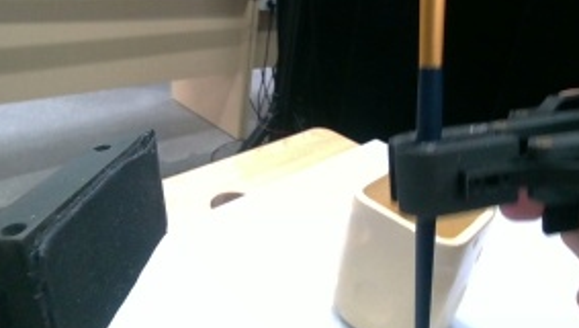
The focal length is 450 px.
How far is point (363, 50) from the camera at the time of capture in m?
1.399

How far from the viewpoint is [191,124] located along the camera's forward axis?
220.8cm

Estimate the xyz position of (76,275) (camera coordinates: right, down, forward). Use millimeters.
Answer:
(-32, 17, 70)

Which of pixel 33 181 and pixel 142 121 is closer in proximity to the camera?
pixel 33 181

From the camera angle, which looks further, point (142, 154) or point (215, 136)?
point (215, 136)

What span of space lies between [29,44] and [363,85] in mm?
1021

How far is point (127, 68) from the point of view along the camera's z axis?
162.2 cm

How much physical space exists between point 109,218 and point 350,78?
4.722 feet

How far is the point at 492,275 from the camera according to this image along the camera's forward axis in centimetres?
40.5

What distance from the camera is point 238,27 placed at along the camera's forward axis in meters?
1.841

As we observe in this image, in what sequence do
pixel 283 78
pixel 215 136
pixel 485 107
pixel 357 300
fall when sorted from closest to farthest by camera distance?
pixel 357 300 < pixel 485 107 < pixel 283 78 < pixel 215 136

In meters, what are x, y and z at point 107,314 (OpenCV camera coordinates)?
(-0.030, 0.025, 0.080)

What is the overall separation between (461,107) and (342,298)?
103.2 centimetres

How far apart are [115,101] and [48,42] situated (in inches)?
36.33

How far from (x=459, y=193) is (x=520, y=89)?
43.84 inches

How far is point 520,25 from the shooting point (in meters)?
1.037

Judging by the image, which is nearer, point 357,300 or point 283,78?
point 357,300

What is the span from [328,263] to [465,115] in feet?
3.186

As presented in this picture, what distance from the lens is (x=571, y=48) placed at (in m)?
0.973

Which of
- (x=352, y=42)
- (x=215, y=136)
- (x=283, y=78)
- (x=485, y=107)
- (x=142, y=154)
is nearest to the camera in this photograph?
(x=142, y=154)

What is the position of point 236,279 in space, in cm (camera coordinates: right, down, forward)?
(-4.2, 9.4, 37.3)

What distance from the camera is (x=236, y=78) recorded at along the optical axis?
6.498ft

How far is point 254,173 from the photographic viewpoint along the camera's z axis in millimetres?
560
